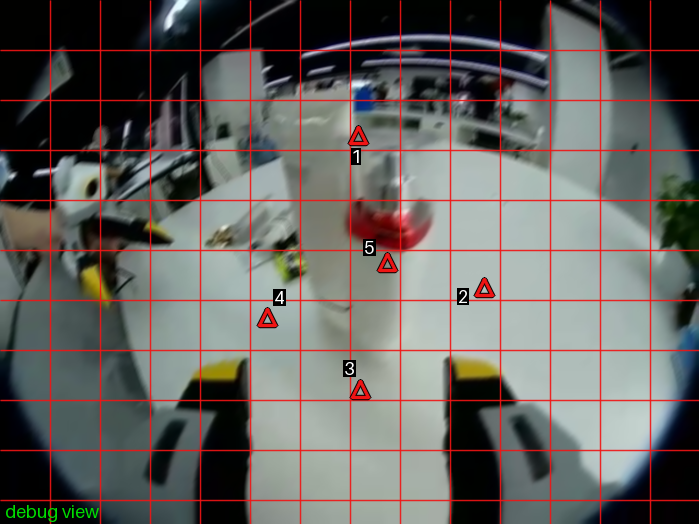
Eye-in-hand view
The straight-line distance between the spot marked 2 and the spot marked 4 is 23.9 cm.
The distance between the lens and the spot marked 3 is 15.9 cm.
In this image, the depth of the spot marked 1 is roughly 9.5 cm.
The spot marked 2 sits 22.5 cm from the camera.
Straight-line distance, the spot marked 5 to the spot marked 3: 11.5 cm.
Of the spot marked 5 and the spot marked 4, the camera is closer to the spot marked 5.
